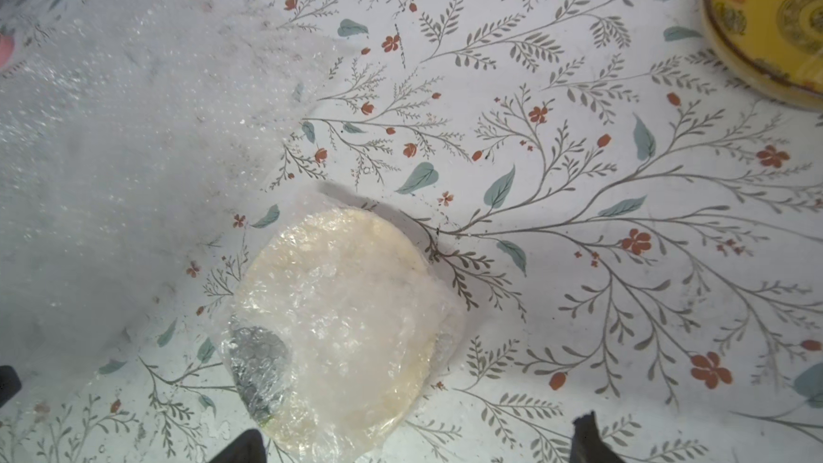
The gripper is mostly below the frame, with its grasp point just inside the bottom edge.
**Along the gripper's forward direction, how far do the fingertips have left to the yellow plate at column 756, row 36? Roughly is fine. Tell me briefly.**
17 centimeters along the approach axis.

**How far should you strafe to line up with the yellow plate at column 756, row 36? Roughly is fine. Tell me briefly.**
From here, 21 centimeters to the right.

**vertical distance from gripper axis to the yellow plate at column 756, row 36 (end-effector frame)? Roughly is fine. Answer in a sentence.**
Shift 12 centimeters up to line up.

